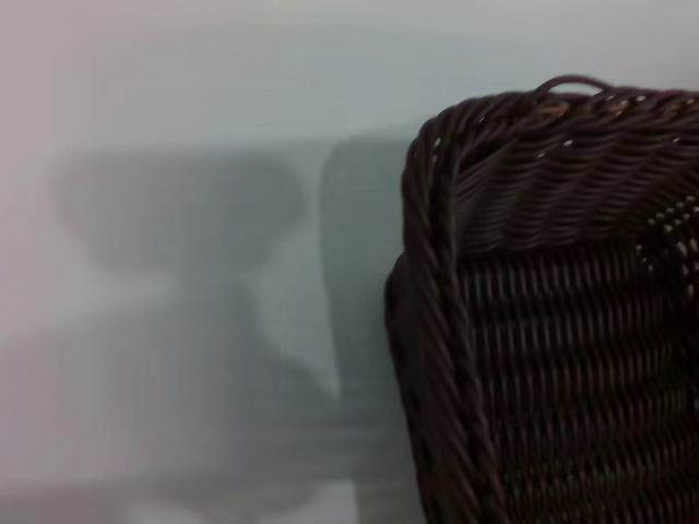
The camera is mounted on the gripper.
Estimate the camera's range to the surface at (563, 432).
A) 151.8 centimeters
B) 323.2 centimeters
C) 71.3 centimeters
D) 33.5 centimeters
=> D
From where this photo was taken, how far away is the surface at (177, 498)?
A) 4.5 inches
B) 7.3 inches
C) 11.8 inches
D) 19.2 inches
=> C
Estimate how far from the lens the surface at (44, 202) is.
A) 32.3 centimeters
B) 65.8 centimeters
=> A
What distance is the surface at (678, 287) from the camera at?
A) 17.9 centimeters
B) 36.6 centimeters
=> B
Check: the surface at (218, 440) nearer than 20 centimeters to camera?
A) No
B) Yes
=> A
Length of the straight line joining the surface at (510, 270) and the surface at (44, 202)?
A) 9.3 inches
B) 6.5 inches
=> A
